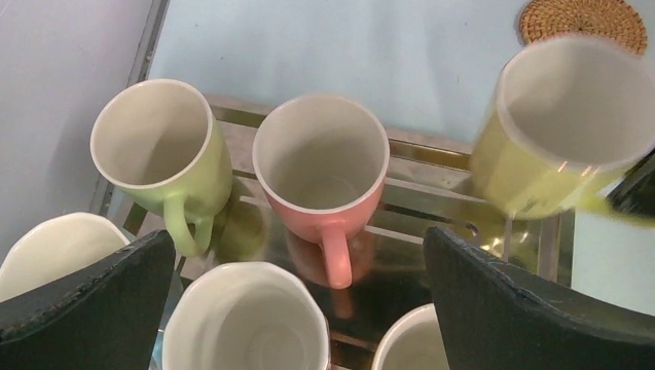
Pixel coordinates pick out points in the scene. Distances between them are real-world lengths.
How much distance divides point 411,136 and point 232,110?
15.9 cm

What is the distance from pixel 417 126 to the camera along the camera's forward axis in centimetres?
38.8

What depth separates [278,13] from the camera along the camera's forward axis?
44.8 centimetres

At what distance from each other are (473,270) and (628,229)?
30.1 cm

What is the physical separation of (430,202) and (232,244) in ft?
0.53

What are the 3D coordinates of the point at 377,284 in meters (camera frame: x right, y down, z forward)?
(0.037, 0.074, 0.334)

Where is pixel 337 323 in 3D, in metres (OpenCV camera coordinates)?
(0.007, 0.101, 0.324)

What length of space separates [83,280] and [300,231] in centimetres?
19.3

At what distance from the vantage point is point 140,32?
48.8 cm

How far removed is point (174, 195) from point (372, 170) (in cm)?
12.7

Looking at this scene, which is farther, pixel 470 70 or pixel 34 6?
pixel 470 70

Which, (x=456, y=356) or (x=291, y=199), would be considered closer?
(x=456, y=356)

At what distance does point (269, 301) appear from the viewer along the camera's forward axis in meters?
0.28

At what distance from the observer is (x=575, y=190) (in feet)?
0.78

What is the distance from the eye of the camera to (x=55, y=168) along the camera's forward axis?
0.37 meters

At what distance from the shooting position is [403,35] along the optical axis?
1.407 ft

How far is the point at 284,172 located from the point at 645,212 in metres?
0.21

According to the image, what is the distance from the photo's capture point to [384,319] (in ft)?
1.06

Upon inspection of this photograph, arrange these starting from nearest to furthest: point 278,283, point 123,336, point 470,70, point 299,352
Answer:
point 123,336 < point 278,283 < point 299,352 < point 470,70

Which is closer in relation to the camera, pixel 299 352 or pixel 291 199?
pixel 299 352

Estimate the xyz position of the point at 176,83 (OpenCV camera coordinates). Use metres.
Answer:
(-0.102, -0.068, 0.290)

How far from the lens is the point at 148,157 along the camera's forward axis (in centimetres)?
32.7

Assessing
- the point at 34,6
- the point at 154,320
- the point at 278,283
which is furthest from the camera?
the point at 34,6
